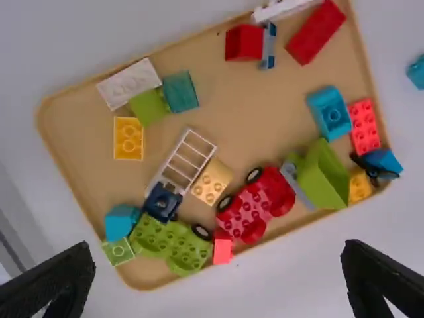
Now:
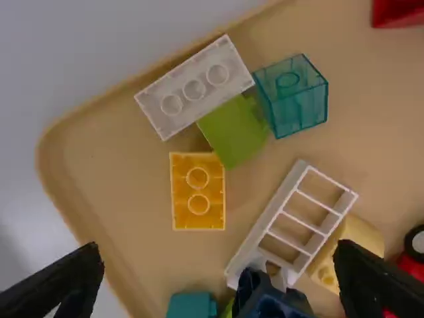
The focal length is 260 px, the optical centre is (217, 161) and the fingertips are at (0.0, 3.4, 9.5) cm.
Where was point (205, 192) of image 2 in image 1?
[132, 139]
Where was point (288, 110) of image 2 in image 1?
[177, 99]
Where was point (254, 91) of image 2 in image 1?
[162, 87]
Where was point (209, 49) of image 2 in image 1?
[138, 64]
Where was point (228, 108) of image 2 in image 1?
[146, 96]
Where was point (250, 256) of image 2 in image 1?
[158, 179]
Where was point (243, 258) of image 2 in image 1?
[154, 180]
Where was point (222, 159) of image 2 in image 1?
[140, 120]
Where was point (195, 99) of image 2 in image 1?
[129, 89]
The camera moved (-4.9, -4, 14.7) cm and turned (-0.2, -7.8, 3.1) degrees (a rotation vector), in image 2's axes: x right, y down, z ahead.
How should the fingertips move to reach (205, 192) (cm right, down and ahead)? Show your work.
Same point in image 1: (132, 139)
Lens distortion: small
With the camera's turn undone = (132, 139) rotated by (0.2, 7.8, -3.1) degrees = (169, 142)
Disparity in y = 142 - 192 = -50 px
Pixels from centre = 142 - 161 = -19 px
Depth = (focal length · move down - pixels from centre · move ahead) / disparity = (260 · (-4) - (-19) · 14.7) / (-50) = (-1040 - (-279.3)) / (-50) = -760.7 / (-50) = 15.2 cm
Right of the camera = (x - centre x) · depth / focal length = (205 - 217) · 15.2 / 260 = -0.7 cm
Down from the camera = (y - centre y) · depth / focal length = (192 - 161) · 15.2 / 260 = 1.8 cm
From the fingertips = (right, down, depth) - fingertips = (-0.7, 1.8, 15.2) - (0.0, 3.4, 9.5) = (-0.7, -1.6, 5.7) cm
Between the fingers? no
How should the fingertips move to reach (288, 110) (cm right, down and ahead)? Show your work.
Same point in image 1: (177, 99)
Lens distortion: small
With the camera's turn undone = (177, 99) rotated by (0.2, 7.8, -3.1) degrees = (209, 100)
Disparity in x = 209 - 288 = -79 px
Pixels from centre = 209 - 217 = -8 px
Depth = (focal length · move right - pixels from centre · move ahead) / disparity = (260 · (-4.9) - (-8) · 14.7) / (-79) = (-1274 - (-117.6)) / (-79) = -1156.4 / (-79) = 14.6 cm
Right of the camera = (x - centre x) · depth / focal length = (288 - 217) · 14.6 / 260 = 4.0 cm
Down from the camera = (y - centre y) · depth / focal length = (110 - 161) · 14.6 / 260 = -2.9 cm
From the fingertips = (right, down, depth) - fingertips = (4.0, -2.9, 14.6) - (0.0, 3.4, 9.5) = (4.0, -6.3, 5.1) cm
Between the fingers? no
